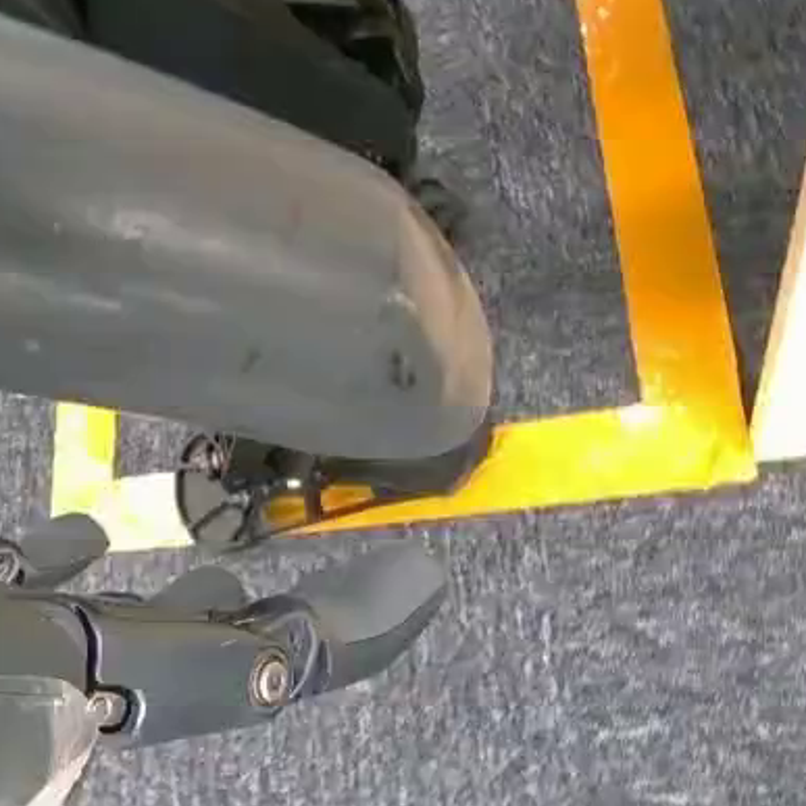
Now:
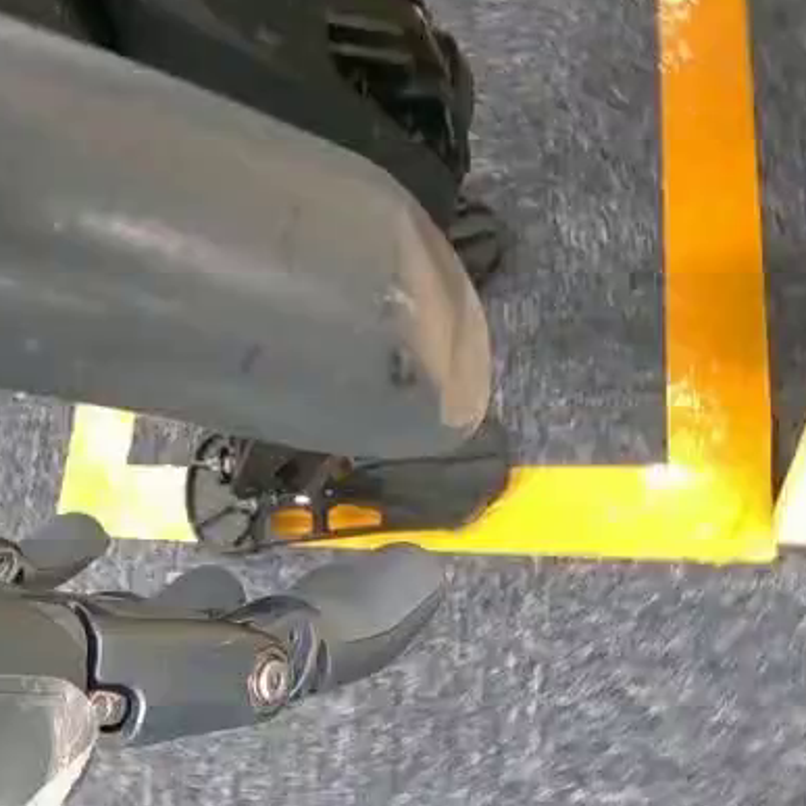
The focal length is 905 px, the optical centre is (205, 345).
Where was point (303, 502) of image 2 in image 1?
[294, 487]
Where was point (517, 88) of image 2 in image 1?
[448, 65]
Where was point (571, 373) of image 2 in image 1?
[538, 328]
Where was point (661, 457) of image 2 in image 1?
[634, 396]
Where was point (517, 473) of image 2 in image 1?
[499, 431]
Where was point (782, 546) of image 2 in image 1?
[761, 465]
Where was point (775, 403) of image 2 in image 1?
[735, 329]
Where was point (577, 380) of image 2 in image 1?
[545, 333]
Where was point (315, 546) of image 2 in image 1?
[311, 532]
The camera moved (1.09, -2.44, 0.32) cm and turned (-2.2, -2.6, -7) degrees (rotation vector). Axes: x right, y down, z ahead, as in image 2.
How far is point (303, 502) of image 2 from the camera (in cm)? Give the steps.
In image 1: (294, 487)
Lens distortion: small
With the camera's turn undone = (294, 487) rotated by (2.2, 2.6, 7) degrees = (319, 465)
Parallax in y = 465 - 502 = -37 px
Pixels from centre = 465 - 345 = 120 px
Depth = (focal length * move down - pixels from centre * move ahead) / parallax = (905 * (-2.44) - 120 * 0.32) / (-37) = (-2208.2 - 38.4) / (-37) = -2246.6 / (-37) = 60.7 cm
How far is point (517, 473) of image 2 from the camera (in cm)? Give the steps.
In image 1: (499, 431)
Lens distortion: small
With the camera's turn undone = (499, 431) rotated by (2.2, 2.6, 7) degrees = (533, 435)
Parallax in y = 435 - 473 = -38 px
Pixels from centre = 435 - 345 = 90 px
Depth = (focal length * move down - pixels from centre * move ahead) / parallax = (905 * (-2.44) - 90 * 0.32) / (-38) = (-2208.2 - 28.8) / (-38) = -2237 / (-38) = 58.9 cm
